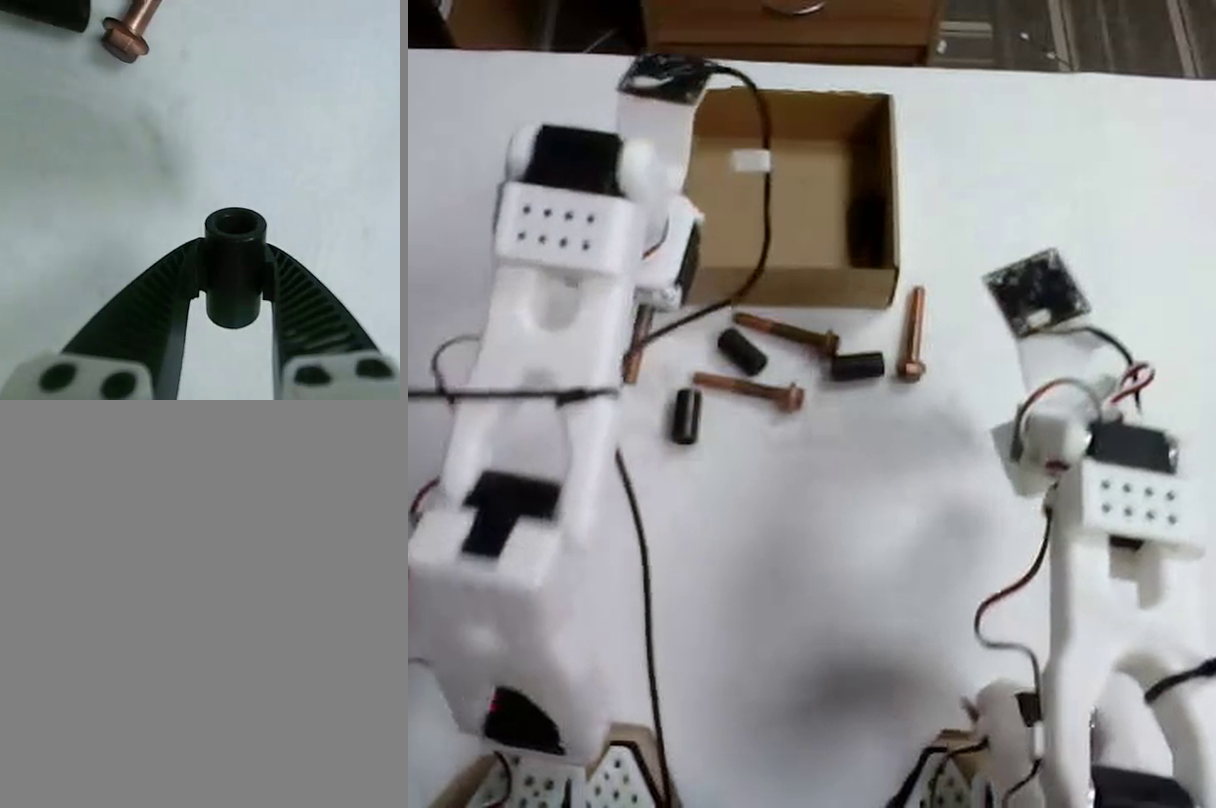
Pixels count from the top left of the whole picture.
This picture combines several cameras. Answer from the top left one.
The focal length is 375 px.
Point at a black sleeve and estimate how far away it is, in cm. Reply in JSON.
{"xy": [235, 267], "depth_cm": 12.1}
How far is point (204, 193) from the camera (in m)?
0.18
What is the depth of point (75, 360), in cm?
7.6
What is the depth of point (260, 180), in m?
0.18
